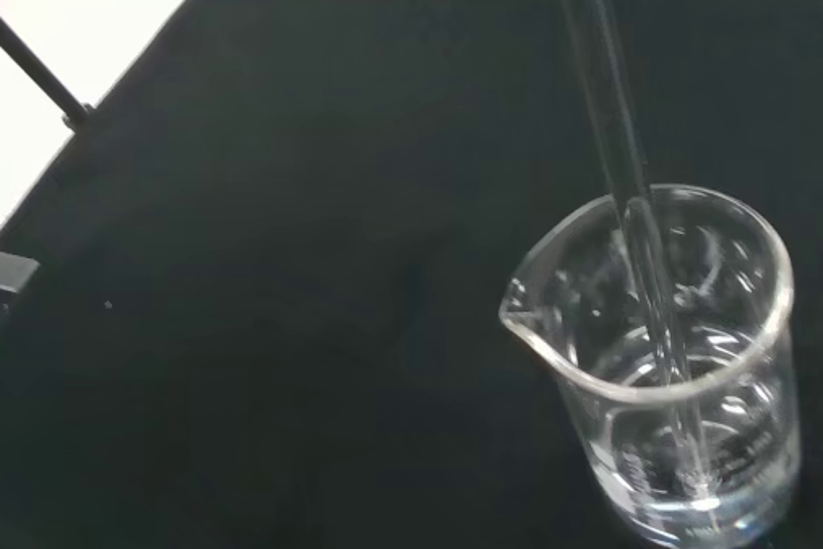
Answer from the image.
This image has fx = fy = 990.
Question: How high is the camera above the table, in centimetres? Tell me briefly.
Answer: The camera is at 29.9 cm.

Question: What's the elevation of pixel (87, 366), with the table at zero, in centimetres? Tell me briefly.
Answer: It's 0.0 cm up.

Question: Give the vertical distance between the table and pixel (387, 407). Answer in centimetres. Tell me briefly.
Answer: It's 0.0 cm up.

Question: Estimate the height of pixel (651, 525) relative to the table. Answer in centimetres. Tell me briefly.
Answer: It's 1.8 cm up.

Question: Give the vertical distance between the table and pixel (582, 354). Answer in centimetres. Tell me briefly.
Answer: It's 5.5 cm up.

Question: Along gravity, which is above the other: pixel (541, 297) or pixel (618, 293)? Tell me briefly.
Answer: It's pixel (541, 297).

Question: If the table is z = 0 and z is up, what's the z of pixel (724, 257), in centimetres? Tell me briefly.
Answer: Its height is 7.6 cm.

